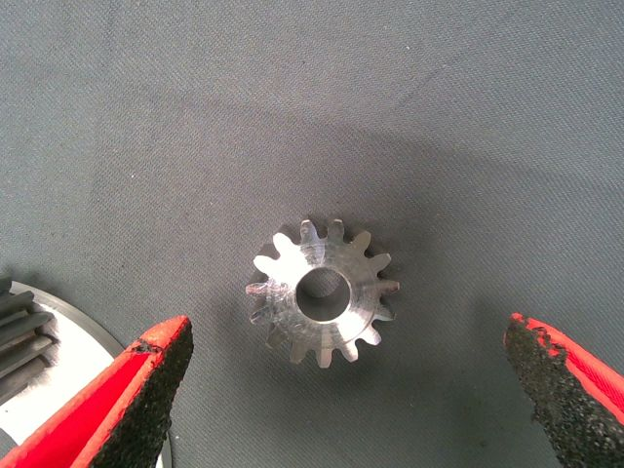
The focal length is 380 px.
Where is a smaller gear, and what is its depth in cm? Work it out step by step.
Location: (317, 253)
Edges: (312, 349), (333, 221)
Span in pixels = sqrt((333 - 312)**2 + (349 - 221)**2) = 130 px
Real span ~ 3.7 cm
Distance = focal length * real span / span in pixels = 380 * 3.7 / 130 = 10.8 cm
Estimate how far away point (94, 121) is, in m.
0.120
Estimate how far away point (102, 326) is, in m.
0.129
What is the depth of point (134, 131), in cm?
12.1
